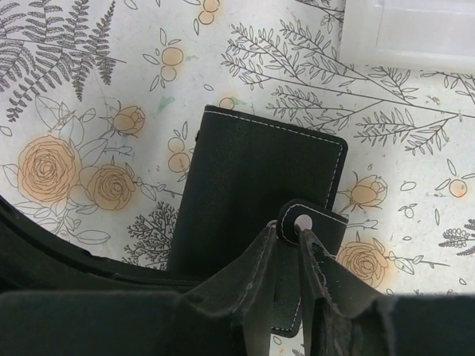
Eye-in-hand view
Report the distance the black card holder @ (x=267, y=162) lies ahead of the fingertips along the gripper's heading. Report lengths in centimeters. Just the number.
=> 4.0
